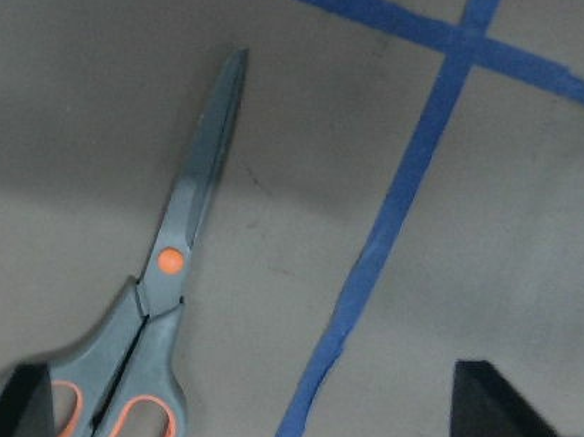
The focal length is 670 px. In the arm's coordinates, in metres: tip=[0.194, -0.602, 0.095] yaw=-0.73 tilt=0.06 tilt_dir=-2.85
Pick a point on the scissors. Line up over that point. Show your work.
Scissors: pixel (117, 372)
Where the gripper would land: (247, 250)
Offset right in the picture ≈ -0.050 m
Offset up in the picture ≈ -0.048 m
Picture right, in the arm's axes = (cos(yaw), sin(yaw)) = (cos(-0.73), sin(-0.73)) = (0.745, -0.667)
Picture up, in the arm's axes = (-sin(yaw), cos(yaw)) = (0.667, 0.745)
Move = offset right · picture right + offset up · picture up = -0.050 · (0.745, -0.667) + (-0.048) · (0.667, 0.745) = (-0.069, -0.002) m
Target = tip + move = (0.194, -0.602) + (-0.069, -0.002) = (0.125, -0.604) m
Distance to move = √((-0.069)² + (-0.002)²) = 0.069 m
Lined up already (within 0.02 m)? 0.069 ≥ 0.02, so no
